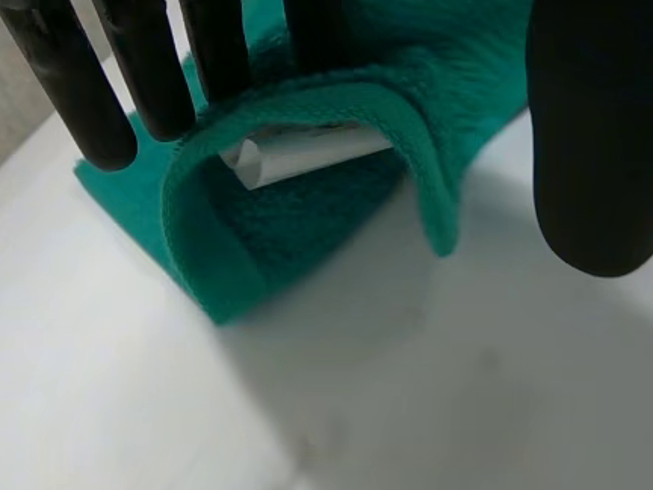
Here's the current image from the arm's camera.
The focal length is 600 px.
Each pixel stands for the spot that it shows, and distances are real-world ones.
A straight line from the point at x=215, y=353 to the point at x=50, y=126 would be 0.473 meters long.
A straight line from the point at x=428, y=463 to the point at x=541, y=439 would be 0.024 meters long.
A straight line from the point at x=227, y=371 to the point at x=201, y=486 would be 0.035 meters long.
